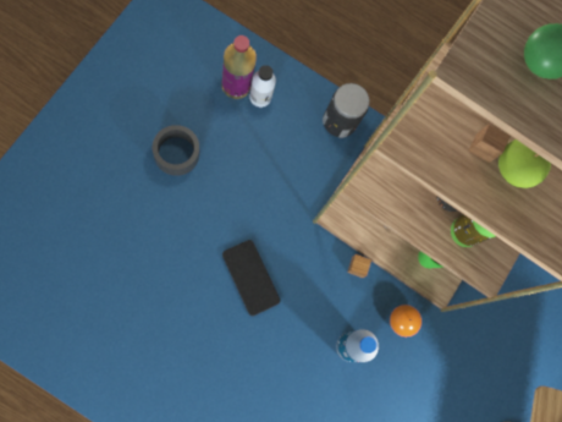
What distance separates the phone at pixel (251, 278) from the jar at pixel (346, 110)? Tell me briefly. Best guess: 0.40 meters.
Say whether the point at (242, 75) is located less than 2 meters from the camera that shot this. Yes.
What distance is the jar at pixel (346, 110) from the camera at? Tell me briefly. Depth: 1.35 meters.
